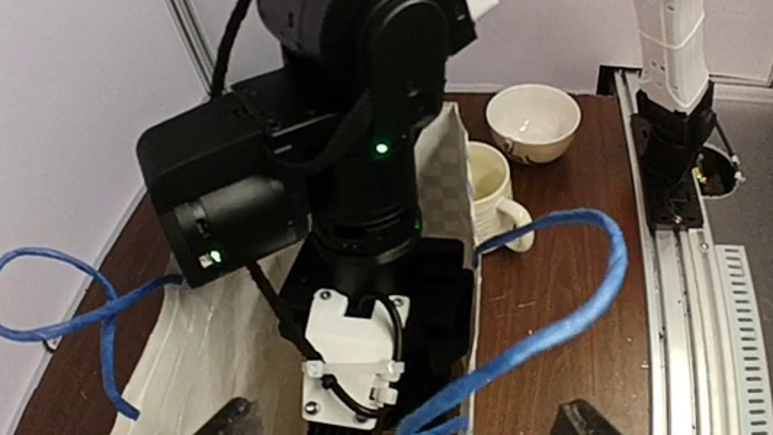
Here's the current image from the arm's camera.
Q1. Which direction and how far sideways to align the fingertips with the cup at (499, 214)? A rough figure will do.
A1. right 4 inches

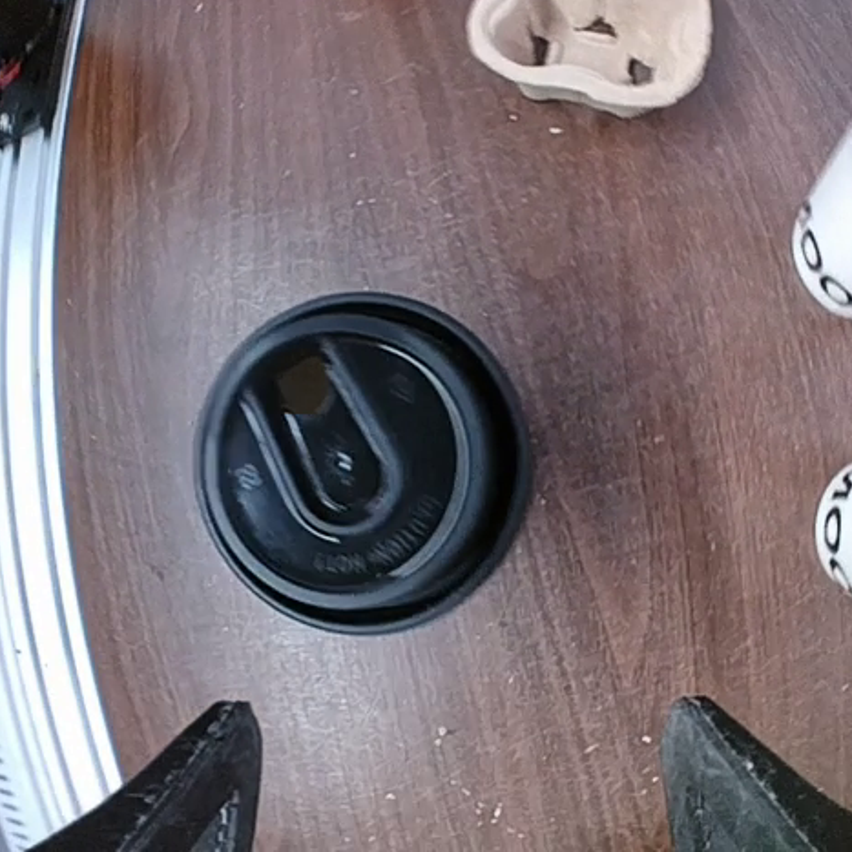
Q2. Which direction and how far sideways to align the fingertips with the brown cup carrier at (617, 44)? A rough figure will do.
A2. right 3 inches

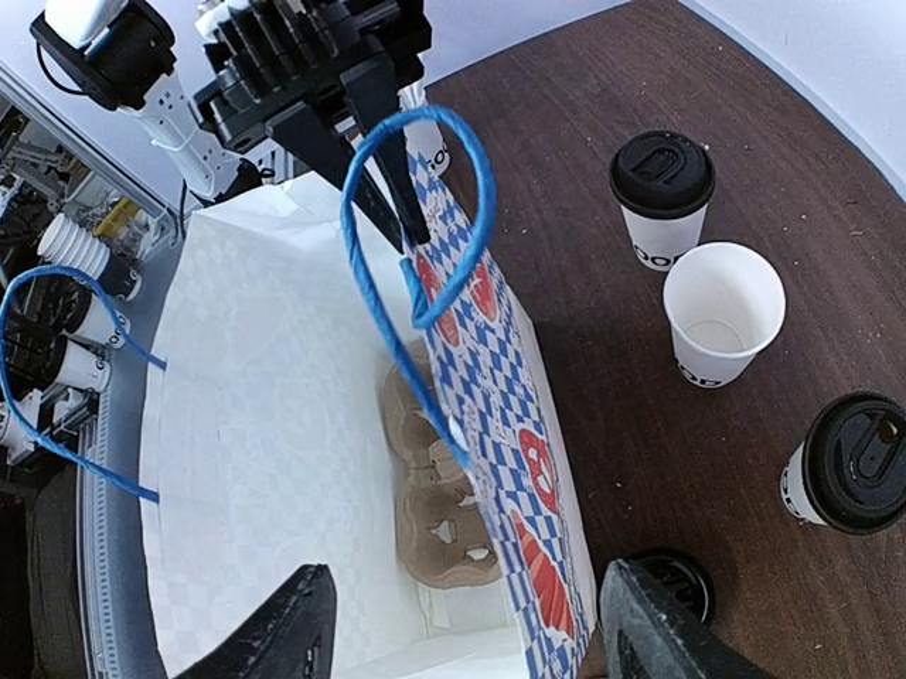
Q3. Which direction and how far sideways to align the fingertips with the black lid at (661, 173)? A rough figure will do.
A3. right 6 inches

